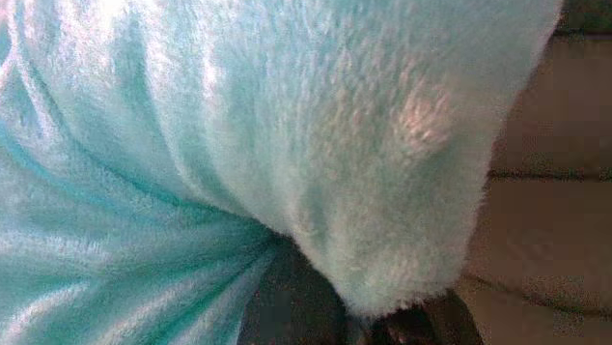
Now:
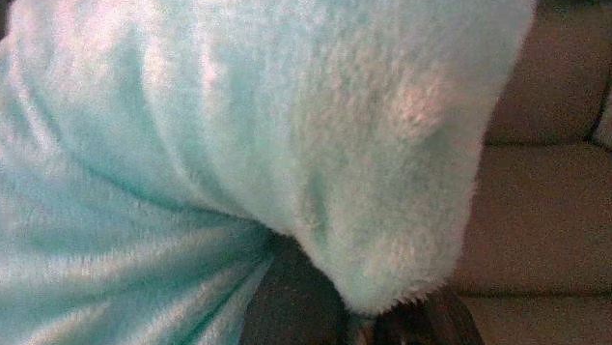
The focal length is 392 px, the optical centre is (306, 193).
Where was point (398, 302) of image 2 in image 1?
on the gripper
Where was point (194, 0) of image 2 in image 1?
moved
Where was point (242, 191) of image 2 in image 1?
moved
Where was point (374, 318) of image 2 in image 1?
on the gripper
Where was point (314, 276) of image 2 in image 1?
on the gripper
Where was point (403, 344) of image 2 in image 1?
on the gripper
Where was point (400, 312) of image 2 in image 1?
on the gripper
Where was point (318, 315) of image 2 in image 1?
on the gripper
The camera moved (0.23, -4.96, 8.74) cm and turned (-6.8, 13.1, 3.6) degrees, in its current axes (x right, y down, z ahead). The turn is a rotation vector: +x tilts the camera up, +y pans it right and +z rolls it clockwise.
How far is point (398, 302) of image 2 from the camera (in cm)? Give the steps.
Same point in image 1: it moves with the camera, so can't triangulate
Depth: about 6.4 cm
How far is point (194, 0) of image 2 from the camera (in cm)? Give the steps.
Same point in image 1: it moved, so can't triangulate
Depth: about 6.6 cm
